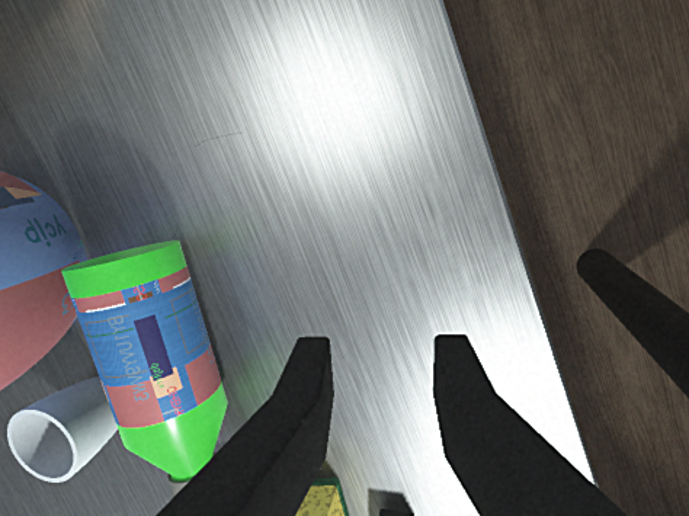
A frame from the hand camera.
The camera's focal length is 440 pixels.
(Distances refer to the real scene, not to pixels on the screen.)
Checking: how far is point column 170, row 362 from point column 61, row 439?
Approx. 14.0 cm.

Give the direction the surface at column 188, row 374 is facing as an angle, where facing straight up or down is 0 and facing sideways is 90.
Approx. 67 deg.

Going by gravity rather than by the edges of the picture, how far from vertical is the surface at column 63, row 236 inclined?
Approx. 21 deg.

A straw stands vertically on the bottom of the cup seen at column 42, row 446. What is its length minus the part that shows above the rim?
Approx. 4.6 cm.

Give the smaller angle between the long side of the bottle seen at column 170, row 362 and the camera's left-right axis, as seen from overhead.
Approx. 77 deg.

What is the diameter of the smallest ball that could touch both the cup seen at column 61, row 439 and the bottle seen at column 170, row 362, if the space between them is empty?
Approx. 2.9 cm.

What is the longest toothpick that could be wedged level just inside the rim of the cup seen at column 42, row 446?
Approx. 4.5 cm.

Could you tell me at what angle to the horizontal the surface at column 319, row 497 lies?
Approx. 90 deg.

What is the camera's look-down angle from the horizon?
Approx. 69 deg.

